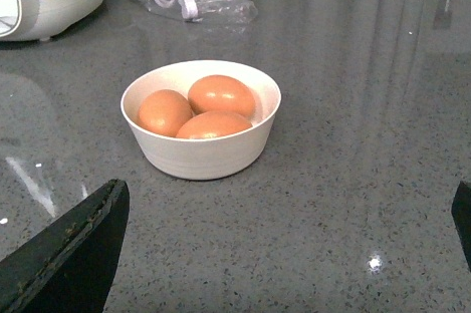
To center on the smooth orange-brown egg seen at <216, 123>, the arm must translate left.
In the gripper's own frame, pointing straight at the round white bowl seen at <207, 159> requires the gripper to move down.
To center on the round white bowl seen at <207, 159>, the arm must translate left.
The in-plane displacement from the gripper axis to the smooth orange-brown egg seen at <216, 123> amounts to 3 cm left and 8 cm down.
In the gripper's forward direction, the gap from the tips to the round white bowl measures 14 cm.
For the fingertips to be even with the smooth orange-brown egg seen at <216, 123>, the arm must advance 15 cm.
